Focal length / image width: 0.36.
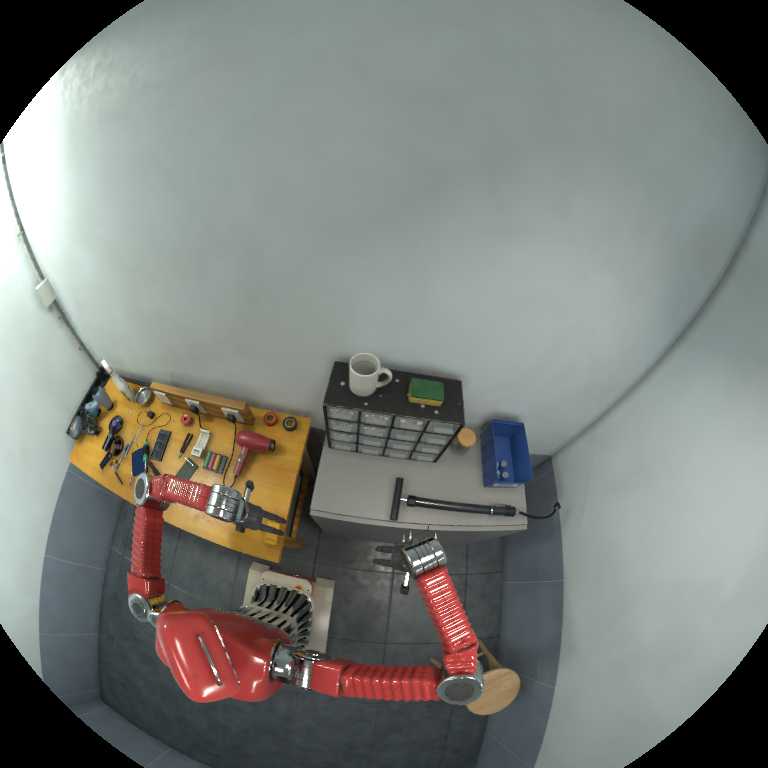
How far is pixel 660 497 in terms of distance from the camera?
1.708ft

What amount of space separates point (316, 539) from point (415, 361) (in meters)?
1.27

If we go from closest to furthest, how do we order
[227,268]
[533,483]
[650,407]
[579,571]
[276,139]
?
[276,139], [227,268], [650,407], [579,571], [533,483]

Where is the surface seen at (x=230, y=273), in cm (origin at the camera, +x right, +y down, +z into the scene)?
(-40.4, -29.1, 59.9)

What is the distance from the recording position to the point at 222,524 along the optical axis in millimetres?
788

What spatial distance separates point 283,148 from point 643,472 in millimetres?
1399

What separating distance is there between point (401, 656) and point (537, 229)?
6.502 feet

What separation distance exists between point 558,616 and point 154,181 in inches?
84.24

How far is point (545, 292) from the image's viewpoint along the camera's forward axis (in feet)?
1.83

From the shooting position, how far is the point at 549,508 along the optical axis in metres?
1.15

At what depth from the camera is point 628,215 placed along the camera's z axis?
34.3 cm

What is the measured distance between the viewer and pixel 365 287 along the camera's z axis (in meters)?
0.62

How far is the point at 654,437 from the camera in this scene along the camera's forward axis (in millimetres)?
615

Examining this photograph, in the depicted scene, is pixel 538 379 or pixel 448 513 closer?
pixel 538 379

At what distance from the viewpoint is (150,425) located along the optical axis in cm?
95.4

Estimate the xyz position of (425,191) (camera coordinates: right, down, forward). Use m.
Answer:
(0.079, -0.366, 0.425)

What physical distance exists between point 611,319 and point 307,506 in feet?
5.75

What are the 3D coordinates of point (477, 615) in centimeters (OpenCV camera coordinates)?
(57.6, 142.5, 118.2)

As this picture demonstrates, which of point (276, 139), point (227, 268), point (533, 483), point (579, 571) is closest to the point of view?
point (276, 139)

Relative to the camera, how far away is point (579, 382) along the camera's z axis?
0.79 m

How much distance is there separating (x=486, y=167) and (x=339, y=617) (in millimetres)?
1938

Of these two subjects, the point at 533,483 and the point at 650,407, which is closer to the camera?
the point at 650,407

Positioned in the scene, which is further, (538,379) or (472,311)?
(538,379)
